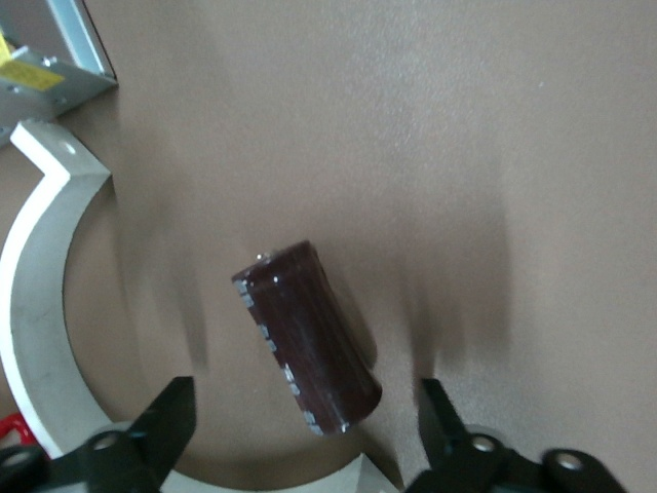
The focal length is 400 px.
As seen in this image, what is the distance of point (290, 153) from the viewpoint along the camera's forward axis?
0.147 meters

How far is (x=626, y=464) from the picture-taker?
14.4 cm

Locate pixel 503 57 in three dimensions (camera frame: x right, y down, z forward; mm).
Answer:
(57, -65, 131)

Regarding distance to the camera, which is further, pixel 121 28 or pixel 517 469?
pixel 121 28

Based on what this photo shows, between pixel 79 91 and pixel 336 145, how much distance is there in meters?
0.099

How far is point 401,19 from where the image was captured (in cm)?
13.5

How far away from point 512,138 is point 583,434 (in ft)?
0.365

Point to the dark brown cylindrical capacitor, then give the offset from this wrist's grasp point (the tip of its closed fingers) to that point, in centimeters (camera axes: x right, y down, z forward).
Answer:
(308, 335), offset (0.3, -3.5, -3.4)

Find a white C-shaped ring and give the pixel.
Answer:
[31, 308]

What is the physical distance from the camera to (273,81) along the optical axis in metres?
0.144

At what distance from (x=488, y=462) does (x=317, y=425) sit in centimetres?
5.6

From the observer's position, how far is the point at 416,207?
0.470 feet

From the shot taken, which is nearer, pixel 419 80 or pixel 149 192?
pixel 419 80

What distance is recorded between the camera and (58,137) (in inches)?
5.77

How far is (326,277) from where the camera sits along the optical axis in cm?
14.9

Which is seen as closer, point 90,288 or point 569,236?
point 569,236

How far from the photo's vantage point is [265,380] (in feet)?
0.534

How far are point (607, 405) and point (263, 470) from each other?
137 millimetres

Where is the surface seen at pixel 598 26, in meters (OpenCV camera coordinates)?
(0.085, -0.072, 0.126)
